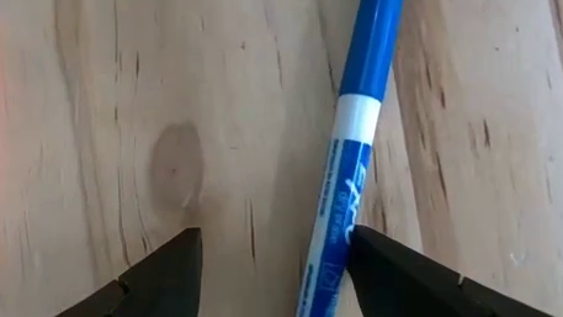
From the blue marker at 348,212, the jaws are off to the left as seen in the photo.
Best lateral move for the gripper to clear the blue-and-white marker at 346,186: left.
The vertical direction in the image that takes the gripper toward the blue marker at 348,212 is up.
